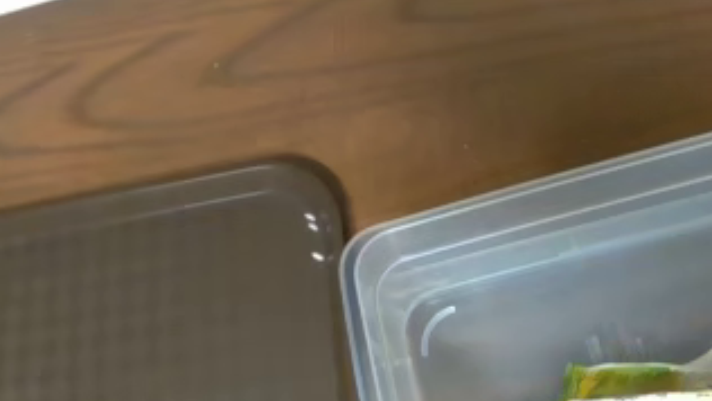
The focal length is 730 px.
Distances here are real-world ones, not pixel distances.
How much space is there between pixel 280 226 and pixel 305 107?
82mm

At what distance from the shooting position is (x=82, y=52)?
52.7 centimetres

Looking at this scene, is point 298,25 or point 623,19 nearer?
point 623,19

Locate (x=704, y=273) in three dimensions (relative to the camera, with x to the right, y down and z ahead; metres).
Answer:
(0.174, 0.037, 0.374)

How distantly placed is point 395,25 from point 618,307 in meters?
0.222

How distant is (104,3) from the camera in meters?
0.540

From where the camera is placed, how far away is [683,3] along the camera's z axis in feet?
1.434

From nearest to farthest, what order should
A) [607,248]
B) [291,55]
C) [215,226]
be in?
[607,248]
[215,226]
[291,55]

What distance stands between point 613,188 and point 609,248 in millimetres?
47

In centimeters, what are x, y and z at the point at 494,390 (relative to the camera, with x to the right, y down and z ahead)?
(7.0, 9.7, 37.6)

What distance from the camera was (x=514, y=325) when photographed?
38.5cm

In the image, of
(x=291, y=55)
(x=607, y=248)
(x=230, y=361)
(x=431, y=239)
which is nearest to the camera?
(x=431, y=239)

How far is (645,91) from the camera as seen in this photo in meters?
0.421

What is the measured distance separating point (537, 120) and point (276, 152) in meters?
0.159

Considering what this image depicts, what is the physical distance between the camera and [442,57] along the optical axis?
0.459 metres

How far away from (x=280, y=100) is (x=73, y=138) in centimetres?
15.1

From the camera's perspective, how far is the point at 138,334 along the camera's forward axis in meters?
0.433

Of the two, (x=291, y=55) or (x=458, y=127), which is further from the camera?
(x=291, y=55)

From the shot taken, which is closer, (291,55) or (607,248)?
(607,248)

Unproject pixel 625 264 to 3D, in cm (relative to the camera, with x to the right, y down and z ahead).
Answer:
(13.9, 3.3, 38.4)

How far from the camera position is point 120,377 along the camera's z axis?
425 mm

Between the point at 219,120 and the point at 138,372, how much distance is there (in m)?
0.168

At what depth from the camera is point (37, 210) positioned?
47.8 cm
